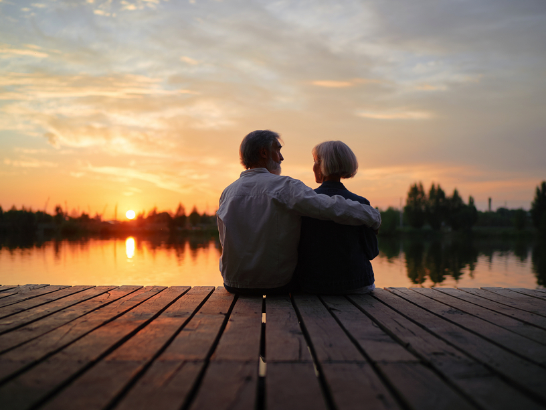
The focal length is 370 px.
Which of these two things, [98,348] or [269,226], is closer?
[98,348]

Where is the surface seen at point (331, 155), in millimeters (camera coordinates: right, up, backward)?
(417, 355, -2640)

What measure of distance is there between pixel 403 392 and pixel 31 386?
3.63ft

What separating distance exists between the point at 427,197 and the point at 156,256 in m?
39.6

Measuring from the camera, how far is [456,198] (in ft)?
165

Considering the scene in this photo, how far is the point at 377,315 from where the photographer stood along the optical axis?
6.45 feet

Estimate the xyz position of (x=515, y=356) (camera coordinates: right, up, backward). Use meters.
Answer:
(0.89, -0.56, -1.38)

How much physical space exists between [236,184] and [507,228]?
61.8 metres

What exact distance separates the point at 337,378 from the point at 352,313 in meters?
0.89

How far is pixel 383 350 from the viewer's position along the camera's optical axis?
1.43m

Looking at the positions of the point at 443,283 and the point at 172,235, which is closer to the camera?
the point at 443,283

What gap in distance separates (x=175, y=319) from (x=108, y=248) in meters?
33.3

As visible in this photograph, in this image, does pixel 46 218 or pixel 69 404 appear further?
pixel 46 218

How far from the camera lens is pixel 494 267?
805 inches

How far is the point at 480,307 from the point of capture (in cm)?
227

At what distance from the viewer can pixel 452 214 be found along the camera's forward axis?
50349 mm

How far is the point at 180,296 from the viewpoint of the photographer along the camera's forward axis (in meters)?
2.56

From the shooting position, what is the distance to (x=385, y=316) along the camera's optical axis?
1.96 m

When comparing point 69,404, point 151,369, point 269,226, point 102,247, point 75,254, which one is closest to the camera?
point 69,404

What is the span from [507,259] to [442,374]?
27.6 m

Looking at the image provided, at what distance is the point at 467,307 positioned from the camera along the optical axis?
2242 mm

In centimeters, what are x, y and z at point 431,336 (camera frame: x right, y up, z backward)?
(69, -57, -162)

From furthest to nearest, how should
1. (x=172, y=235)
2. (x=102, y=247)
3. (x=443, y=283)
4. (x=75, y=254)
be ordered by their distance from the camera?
(x=172, y=235), (x=102, y=247), (x=75, y=254), (x=443, y=283)
